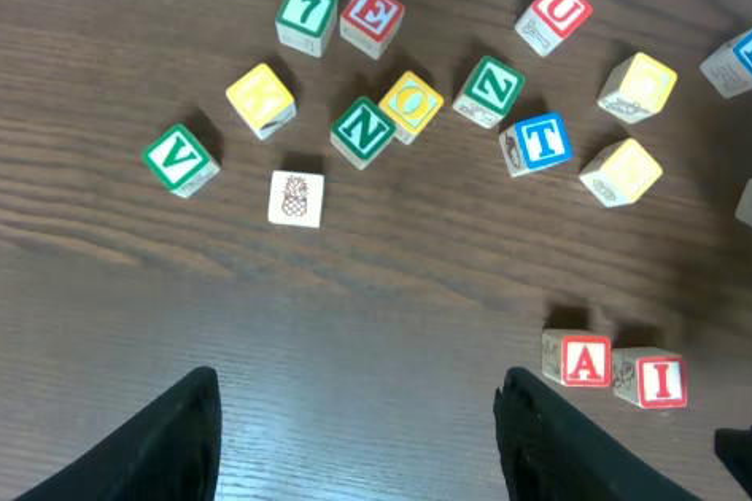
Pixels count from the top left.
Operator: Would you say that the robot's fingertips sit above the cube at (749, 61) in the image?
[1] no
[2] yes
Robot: [1] no
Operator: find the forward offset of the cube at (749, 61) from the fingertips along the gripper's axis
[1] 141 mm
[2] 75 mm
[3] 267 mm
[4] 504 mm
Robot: [3] 267 mm
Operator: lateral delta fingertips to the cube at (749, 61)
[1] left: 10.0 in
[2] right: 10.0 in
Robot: [2] right: 10.0 in
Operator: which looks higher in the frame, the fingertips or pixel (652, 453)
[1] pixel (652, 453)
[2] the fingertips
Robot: [2] the fingertips
